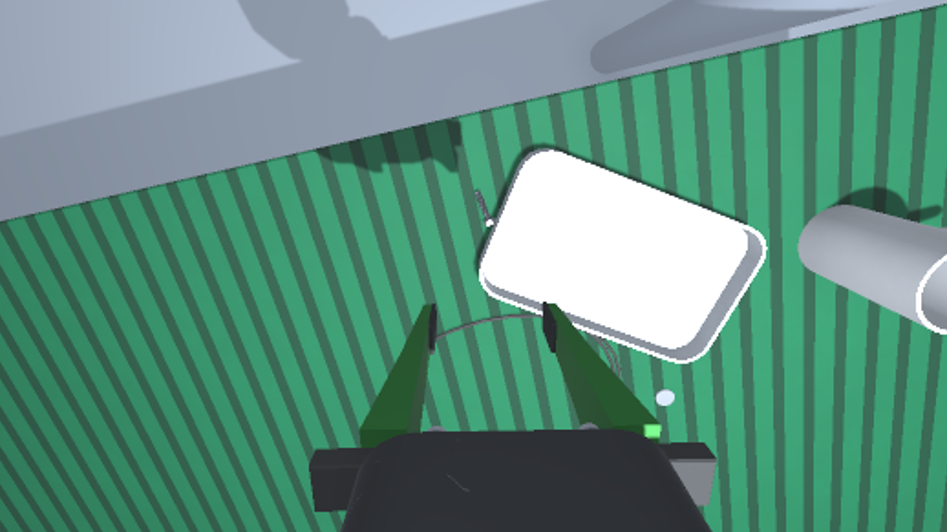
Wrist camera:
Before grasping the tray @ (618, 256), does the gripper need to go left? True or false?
False.
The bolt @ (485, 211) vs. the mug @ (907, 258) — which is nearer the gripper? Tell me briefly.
closer: the bolt
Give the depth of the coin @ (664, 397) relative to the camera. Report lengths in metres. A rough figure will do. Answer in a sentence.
It's 0.44 metres away.
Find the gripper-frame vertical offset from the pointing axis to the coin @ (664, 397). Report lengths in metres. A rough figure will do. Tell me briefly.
Looks like 0.20 metres down.
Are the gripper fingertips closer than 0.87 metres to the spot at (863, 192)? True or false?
True.
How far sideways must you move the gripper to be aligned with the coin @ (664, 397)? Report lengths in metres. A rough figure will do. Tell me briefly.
0.20 metres to the right, roughly.
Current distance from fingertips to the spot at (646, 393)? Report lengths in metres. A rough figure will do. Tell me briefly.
Looks like 0.34 metres.
